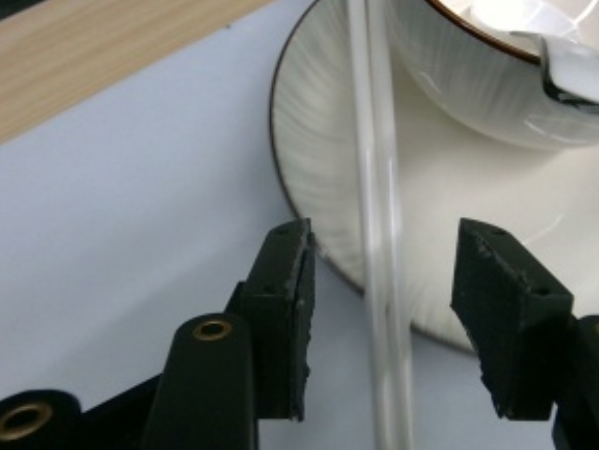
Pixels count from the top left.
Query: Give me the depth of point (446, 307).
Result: 14.6 cm
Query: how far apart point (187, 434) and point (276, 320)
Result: 2.5 cm
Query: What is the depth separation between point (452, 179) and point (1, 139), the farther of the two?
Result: 5.1 cm
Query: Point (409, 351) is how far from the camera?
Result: 14.5 cm
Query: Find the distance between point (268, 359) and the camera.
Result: 7.6 cm
